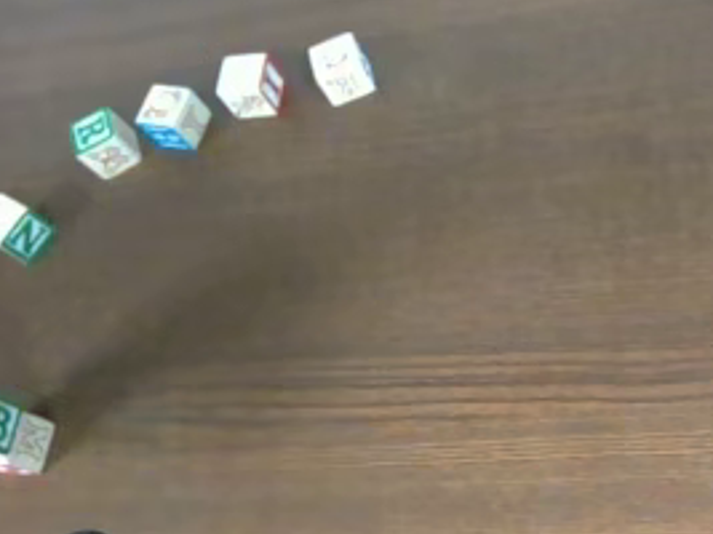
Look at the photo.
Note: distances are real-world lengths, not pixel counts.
distance from pixel (289, 60) to pixel (105, 182) ... 5.9 inches.
less depth (pixel (415, 220) vs pixel (188, 4)) ... Pixel (415, 220).
pixel (503, 508) depth estimate ... 17.0 inches.
pixel (567, 220) range from camera ... 19.2 inches.
closer one (pixel (644, 28), pixel (105, 182)) ... Pixel (644, 28).
